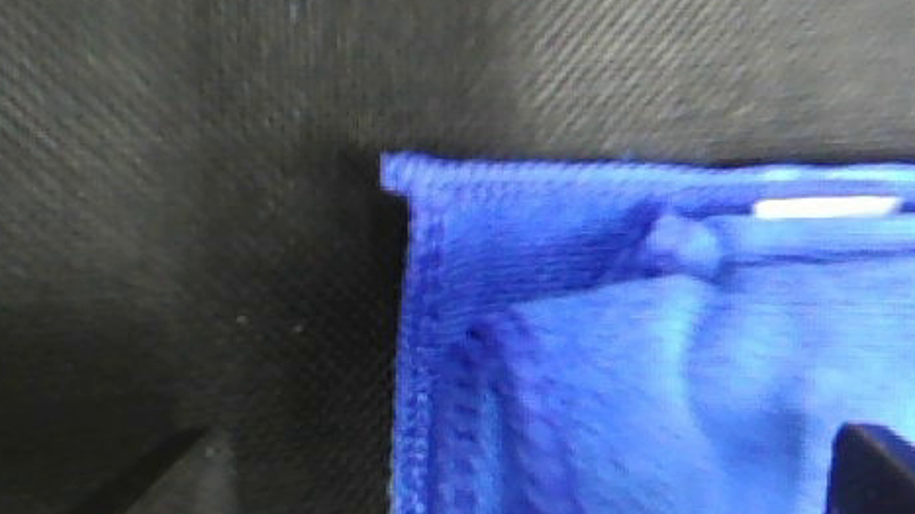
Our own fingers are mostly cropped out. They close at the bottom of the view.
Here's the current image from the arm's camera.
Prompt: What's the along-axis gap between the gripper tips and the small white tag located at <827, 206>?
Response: 4.0 centimetres

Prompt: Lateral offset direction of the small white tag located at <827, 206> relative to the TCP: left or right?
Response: right

